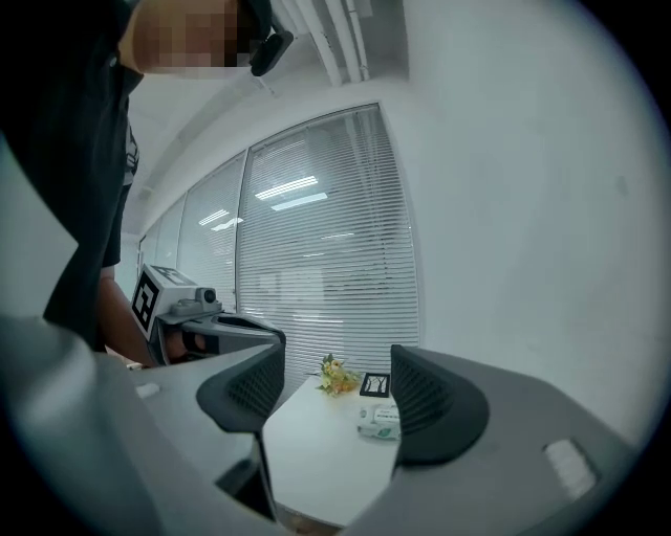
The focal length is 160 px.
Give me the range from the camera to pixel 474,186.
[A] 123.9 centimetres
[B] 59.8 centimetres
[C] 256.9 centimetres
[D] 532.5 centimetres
B
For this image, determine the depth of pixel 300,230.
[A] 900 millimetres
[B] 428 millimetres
A
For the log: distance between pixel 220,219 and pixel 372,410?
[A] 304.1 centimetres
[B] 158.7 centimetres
B
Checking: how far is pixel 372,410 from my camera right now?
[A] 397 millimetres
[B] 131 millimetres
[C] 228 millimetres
A
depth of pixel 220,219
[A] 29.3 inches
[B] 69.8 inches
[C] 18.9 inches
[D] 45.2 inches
D
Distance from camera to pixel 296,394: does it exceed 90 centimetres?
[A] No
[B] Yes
A
